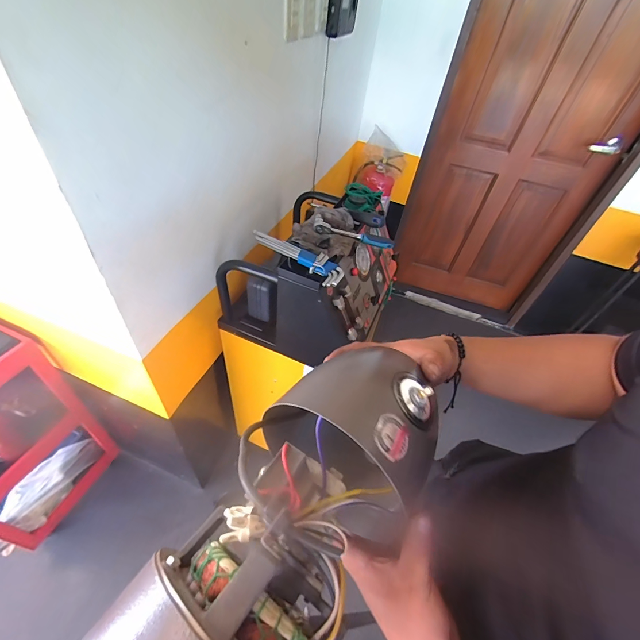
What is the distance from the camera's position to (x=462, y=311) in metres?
1.992

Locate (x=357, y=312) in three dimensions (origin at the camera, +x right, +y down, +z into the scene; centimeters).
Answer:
(8.7, -1.7, 77.2)

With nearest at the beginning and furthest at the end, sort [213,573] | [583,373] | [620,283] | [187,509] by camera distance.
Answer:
[213,573]
[583,373]
[187,509]
[620,283]

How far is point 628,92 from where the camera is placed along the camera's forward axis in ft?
4.740

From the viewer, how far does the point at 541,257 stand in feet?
5.879

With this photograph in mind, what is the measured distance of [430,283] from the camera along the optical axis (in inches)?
79.54

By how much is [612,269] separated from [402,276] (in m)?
0.971

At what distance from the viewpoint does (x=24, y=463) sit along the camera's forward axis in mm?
891

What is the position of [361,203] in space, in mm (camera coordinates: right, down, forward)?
(106, -297, 837)

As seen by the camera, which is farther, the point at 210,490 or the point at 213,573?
the point at 210,490

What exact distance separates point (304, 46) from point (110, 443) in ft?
4.410

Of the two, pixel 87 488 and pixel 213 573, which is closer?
pixel 213 573

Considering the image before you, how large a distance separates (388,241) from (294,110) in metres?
0.499

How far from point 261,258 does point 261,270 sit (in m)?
0.189

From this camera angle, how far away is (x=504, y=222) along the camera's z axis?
1.693 meters

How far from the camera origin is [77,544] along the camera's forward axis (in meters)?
1.124

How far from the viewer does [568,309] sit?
1.703 meters

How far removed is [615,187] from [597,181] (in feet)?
0.313

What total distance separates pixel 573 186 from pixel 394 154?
819 millimetres

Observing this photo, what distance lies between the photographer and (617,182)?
145.0 centimetres

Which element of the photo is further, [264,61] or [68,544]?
[68,544]

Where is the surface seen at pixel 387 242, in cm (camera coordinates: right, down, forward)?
(15.2, -17.5, 74.0)

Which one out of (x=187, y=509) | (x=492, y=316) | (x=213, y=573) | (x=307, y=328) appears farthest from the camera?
(x=492, y=316)
